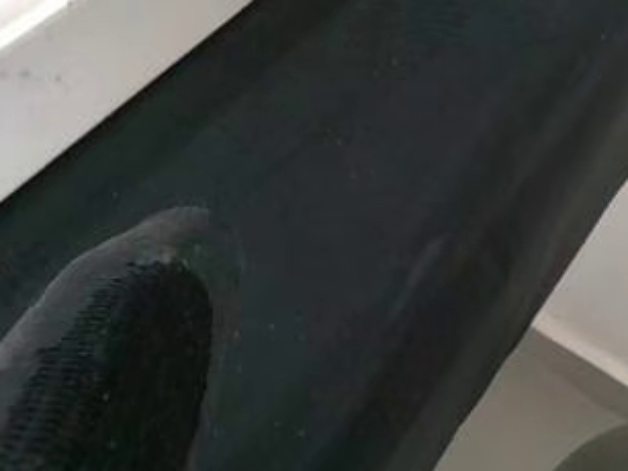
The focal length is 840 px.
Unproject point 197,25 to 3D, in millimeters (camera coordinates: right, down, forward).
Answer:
(-32, -58, 229)

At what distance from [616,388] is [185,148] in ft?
2.518

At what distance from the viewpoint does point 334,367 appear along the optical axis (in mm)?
189

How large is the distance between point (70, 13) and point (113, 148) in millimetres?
40

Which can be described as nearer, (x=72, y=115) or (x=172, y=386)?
(x=172, y=386)

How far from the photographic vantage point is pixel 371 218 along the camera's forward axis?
8.29 inches

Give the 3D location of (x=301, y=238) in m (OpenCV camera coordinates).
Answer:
(-0.002, 0.001, 0.205)

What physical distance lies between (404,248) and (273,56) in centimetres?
7.0

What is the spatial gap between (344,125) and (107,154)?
61 millimetres

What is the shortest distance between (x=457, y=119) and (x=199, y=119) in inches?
2.76

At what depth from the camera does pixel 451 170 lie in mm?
220

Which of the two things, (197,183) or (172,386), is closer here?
(172,386)

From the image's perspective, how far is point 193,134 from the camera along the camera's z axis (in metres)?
0.219

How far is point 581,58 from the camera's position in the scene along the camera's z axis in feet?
0.801

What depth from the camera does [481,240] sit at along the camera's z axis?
0.218 m

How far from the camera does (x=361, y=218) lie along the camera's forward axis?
0.210 meters

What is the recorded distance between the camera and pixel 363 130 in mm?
224

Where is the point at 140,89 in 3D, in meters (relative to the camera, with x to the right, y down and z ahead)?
(-0.045, -0.039, 0.223)

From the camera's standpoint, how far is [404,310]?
20.0cm
